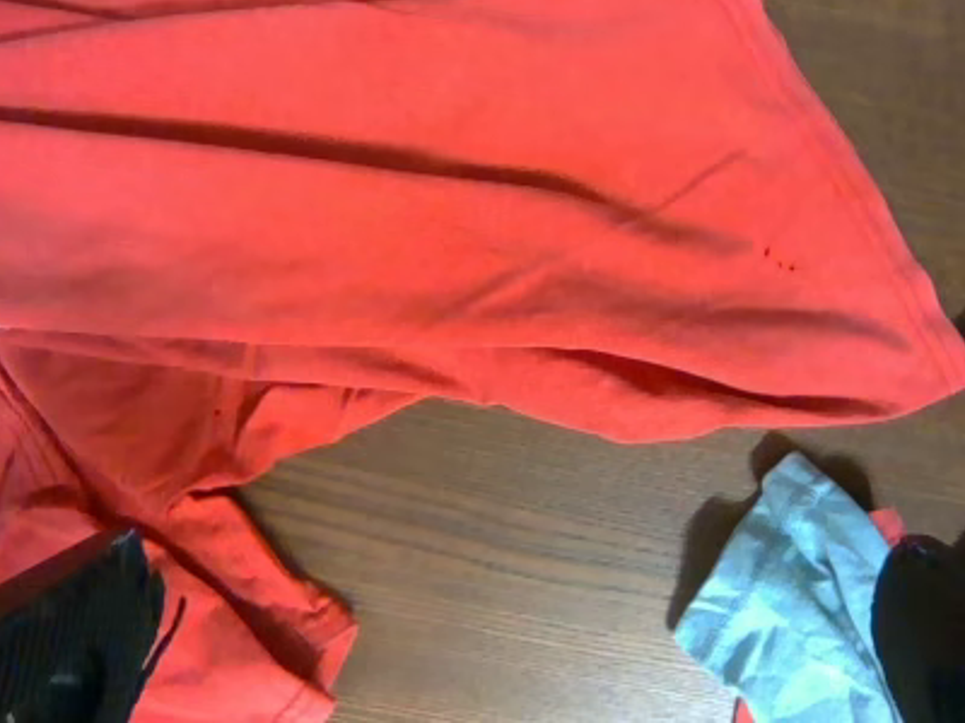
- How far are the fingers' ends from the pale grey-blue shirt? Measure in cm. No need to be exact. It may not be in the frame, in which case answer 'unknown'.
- Approx. 27 cm.
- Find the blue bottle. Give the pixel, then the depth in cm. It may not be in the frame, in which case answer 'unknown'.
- unknown
